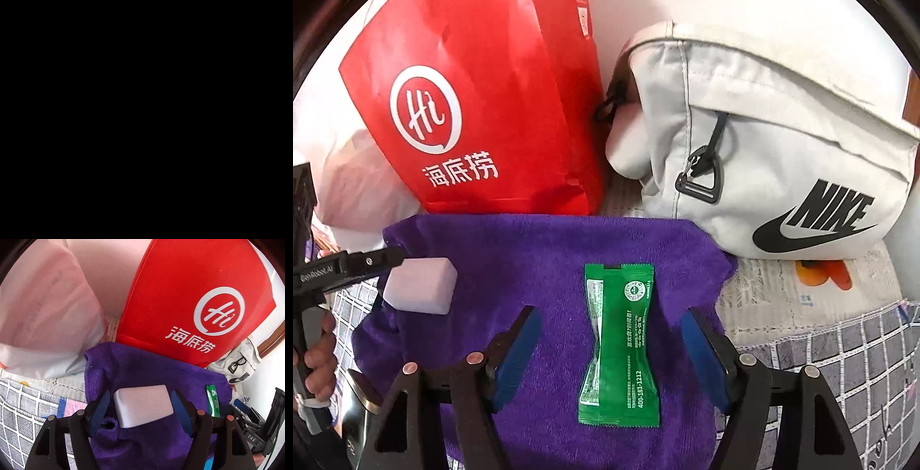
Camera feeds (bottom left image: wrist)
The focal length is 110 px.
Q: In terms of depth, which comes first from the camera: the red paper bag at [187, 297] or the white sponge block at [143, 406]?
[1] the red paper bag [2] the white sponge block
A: [1]
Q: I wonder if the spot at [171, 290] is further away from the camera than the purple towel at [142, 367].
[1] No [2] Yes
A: [1]
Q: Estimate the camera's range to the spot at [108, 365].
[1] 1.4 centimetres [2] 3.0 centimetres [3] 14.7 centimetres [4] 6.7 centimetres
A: [3]
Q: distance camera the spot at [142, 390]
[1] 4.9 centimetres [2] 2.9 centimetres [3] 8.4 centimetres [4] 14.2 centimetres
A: [4]
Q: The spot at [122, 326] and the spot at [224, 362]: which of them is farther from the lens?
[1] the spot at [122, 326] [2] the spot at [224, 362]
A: [2]
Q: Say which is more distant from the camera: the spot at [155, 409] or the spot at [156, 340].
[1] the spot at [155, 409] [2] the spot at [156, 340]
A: [2]
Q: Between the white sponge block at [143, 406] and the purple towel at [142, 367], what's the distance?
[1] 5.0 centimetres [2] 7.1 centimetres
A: [2]
